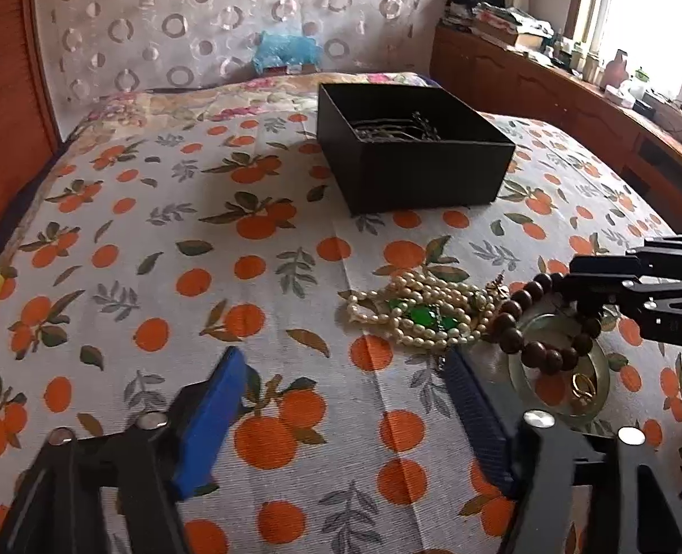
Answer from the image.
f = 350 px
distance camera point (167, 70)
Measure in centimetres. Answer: 153.5 cm
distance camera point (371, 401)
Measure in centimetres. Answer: 15.2 cm
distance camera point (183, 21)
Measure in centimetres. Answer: 135.7 cm
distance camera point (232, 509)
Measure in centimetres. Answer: 11.3 cm
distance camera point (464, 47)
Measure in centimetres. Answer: 162.1 cm
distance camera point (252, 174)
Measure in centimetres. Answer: 26.5 cm
